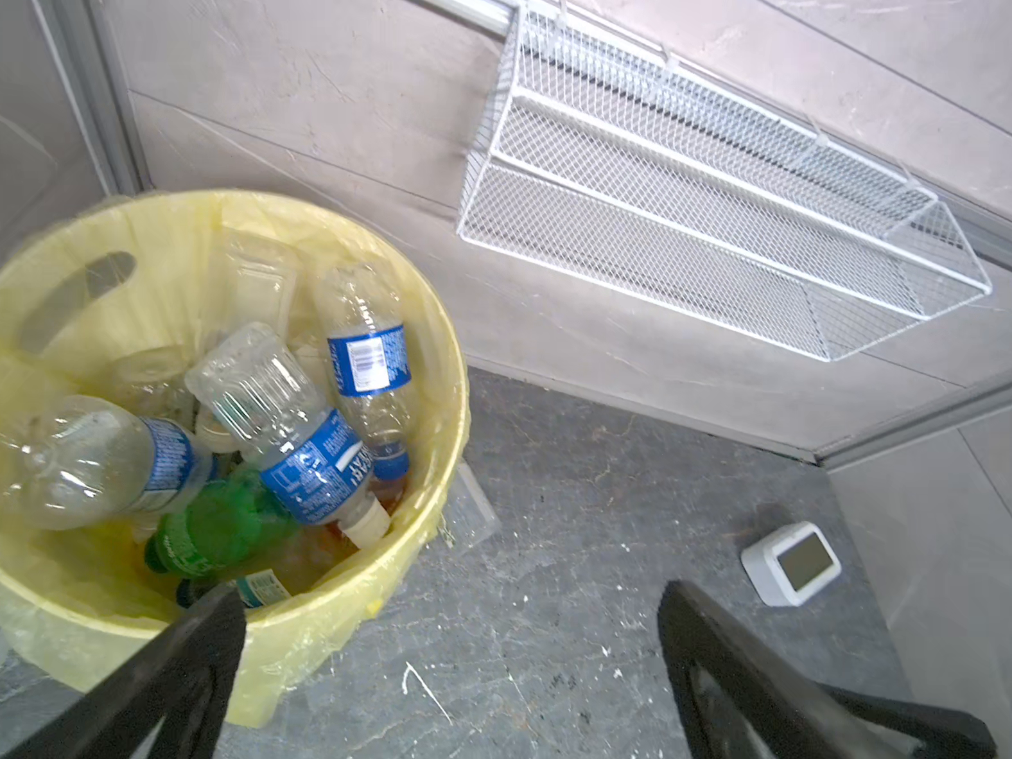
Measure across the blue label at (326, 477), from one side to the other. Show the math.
True size ≈ 4.4 cm
Opposite edges: (299, 446), (346, 499)
Size in the image = √((346 - 299)² + (499 - 446)²) = 71 px
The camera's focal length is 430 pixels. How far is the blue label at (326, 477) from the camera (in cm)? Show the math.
Depth = focal length · true size / size in the image = 430 · 4.4 / 71 = 26.6 cm
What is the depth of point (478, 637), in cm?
48.4
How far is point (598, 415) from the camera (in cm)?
70.0
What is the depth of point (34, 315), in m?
0.247
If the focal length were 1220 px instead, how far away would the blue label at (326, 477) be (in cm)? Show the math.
Depth = focal length · true size / size in the image = 1220 · 4.4 / 71 = 75.6 cm
